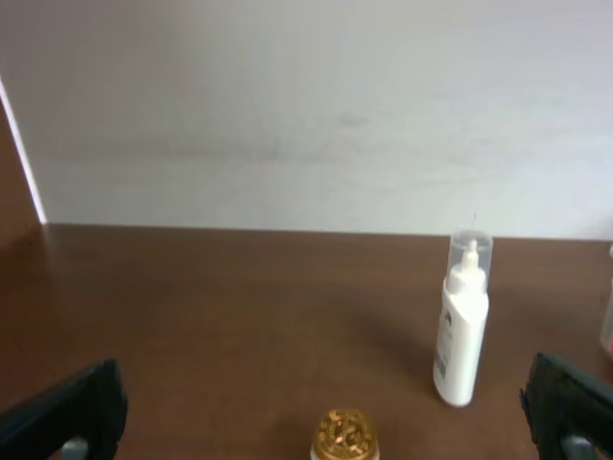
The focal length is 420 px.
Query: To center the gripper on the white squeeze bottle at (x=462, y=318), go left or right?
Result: right
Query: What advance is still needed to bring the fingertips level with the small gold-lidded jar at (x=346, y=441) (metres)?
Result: roughly 0.104 metres
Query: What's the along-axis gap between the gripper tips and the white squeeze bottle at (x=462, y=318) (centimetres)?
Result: roughly 17.7 centimetres
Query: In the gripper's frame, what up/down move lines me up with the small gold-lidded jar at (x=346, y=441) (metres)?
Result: down: 0.160 metres
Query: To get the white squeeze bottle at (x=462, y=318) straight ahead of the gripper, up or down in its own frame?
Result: down
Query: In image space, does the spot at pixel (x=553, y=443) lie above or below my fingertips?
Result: below
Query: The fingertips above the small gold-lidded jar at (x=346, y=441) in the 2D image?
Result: yes
